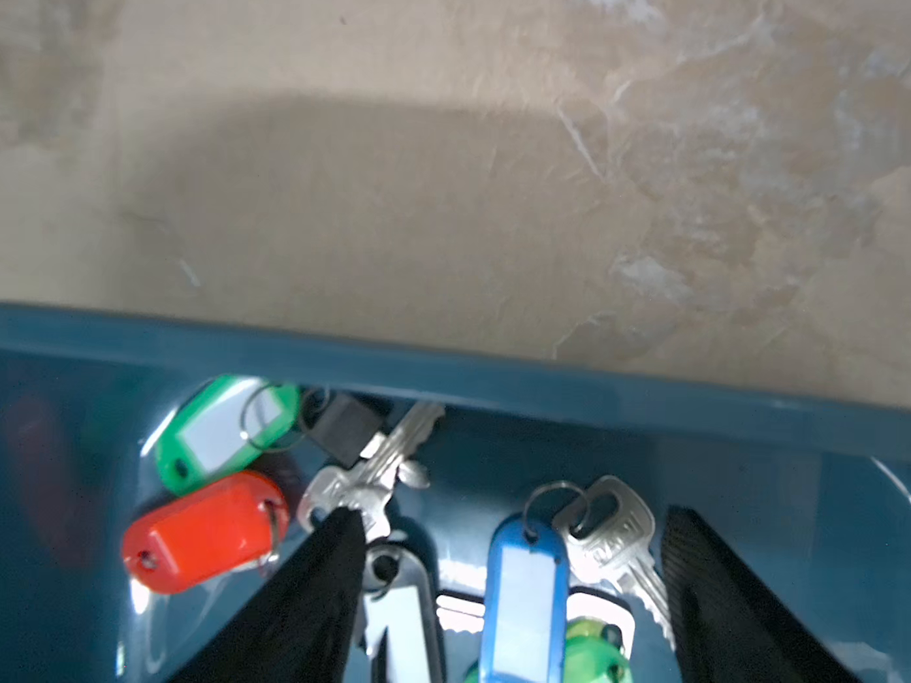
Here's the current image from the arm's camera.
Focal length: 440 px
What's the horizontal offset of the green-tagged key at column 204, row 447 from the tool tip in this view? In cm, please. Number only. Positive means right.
-8.5
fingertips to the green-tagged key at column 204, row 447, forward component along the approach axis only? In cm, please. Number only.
2.6
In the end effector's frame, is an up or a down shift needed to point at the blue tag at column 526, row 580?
down
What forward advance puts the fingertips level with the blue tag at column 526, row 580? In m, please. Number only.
0.009
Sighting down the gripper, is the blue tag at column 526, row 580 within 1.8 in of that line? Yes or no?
Yes
